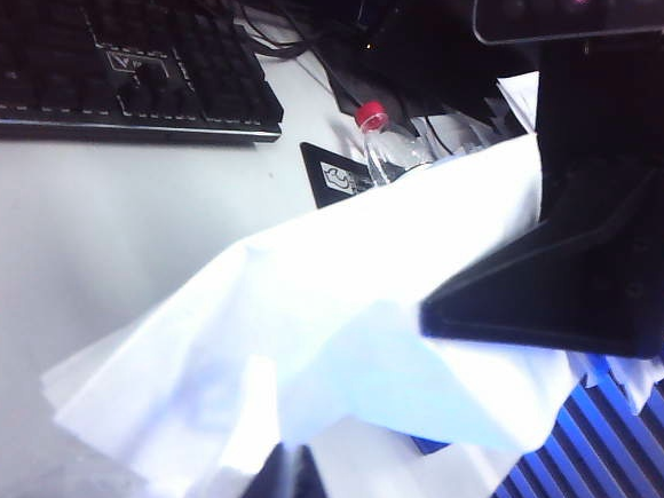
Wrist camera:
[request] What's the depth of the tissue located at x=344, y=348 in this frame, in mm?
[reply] 146 mm
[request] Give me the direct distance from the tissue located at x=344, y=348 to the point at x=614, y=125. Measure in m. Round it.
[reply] 0.12 m
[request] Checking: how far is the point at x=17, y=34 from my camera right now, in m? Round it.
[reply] 0.30 m
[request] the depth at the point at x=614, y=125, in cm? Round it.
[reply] 17 cm
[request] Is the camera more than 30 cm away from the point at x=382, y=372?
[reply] No
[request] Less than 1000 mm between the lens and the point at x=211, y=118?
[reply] Yes
